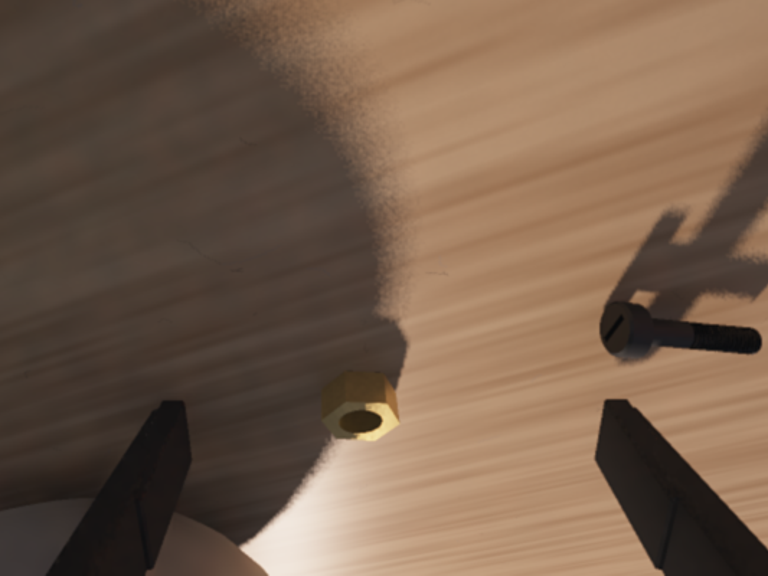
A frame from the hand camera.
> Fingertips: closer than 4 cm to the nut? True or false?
True.
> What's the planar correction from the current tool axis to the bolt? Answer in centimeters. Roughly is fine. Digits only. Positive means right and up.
(5, 4)
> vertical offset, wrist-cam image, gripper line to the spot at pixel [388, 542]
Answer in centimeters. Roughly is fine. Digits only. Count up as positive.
-8
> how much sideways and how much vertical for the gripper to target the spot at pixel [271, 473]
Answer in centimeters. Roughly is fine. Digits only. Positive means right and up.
(-3, -3)
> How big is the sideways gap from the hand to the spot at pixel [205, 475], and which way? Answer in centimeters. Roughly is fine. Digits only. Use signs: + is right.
-5
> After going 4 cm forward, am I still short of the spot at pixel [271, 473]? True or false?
False.
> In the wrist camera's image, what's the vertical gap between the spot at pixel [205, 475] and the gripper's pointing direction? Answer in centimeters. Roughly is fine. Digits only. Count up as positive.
-3
